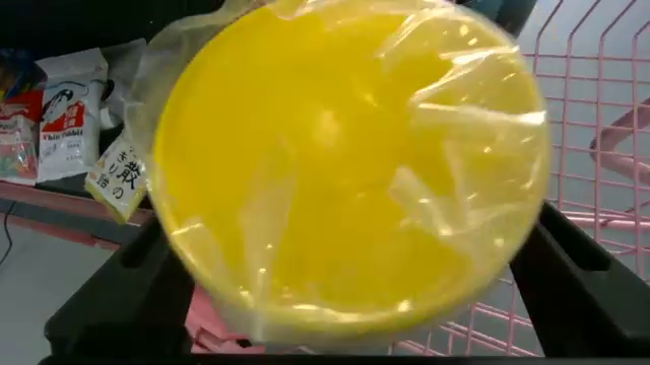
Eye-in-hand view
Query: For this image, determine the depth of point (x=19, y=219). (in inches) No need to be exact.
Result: About 46 inches from the camera.
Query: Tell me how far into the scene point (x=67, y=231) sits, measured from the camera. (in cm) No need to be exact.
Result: Looks like 108 centimetres.
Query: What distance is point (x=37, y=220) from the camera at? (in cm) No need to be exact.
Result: Somewhere near 113 centimetres.
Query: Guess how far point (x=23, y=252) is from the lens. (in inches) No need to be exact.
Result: Approximately 47 inches.
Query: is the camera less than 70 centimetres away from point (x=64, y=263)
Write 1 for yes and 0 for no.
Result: 0
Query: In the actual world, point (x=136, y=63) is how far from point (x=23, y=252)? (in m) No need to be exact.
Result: About 1.08 metres apart.
